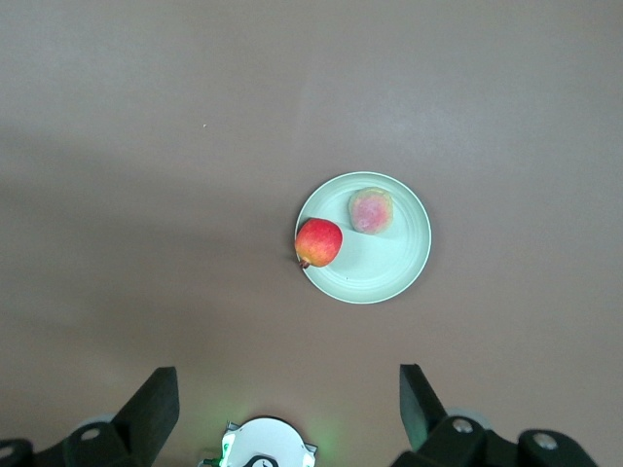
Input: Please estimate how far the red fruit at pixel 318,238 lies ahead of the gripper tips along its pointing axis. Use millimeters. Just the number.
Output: 422
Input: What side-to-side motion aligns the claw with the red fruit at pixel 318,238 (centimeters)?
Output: 2.2 right
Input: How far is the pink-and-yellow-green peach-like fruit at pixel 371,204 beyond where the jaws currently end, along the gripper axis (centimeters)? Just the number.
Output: 42.2
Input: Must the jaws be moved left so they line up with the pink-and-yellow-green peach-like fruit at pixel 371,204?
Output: no
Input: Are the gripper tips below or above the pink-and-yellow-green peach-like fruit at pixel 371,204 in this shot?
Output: below
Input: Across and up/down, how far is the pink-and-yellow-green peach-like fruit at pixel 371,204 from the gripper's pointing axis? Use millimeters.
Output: 103 right, 58 up
